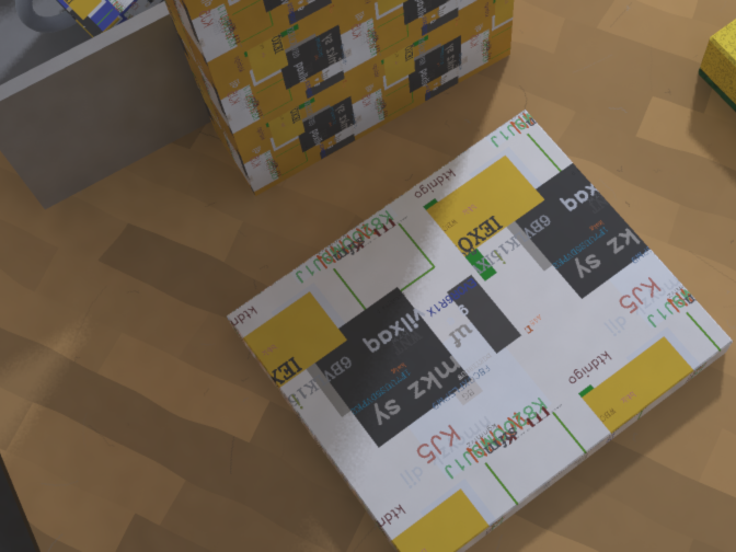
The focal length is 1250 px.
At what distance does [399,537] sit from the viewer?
0.65 metres

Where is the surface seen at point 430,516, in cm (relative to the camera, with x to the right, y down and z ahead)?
(3.3, 12.7, 65.7)

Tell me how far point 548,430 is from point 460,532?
0.238ft

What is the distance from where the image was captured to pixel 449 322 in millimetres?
695

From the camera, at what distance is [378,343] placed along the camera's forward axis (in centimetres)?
69.4

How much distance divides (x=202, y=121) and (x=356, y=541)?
0.903 ft

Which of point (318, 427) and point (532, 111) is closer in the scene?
point (318, 427)

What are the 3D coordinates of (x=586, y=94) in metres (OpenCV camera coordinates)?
(0.135, -0.112, 0.766)

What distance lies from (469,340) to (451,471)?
74 mm

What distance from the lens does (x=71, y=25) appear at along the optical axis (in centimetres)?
78.5

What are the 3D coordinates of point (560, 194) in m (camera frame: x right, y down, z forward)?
(0.111, -0.047, 0.719)

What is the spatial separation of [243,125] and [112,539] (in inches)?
9.37

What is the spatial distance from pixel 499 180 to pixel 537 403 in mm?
135

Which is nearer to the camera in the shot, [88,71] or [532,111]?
[88,71]

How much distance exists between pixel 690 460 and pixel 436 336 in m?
0.15

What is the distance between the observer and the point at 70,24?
78.3 cm

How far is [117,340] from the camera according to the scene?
2.391ft

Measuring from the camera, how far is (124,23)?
665 millimetres

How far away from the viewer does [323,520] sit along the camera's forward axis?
68.2 cm

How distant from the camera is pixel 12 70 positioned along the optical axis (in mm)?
797
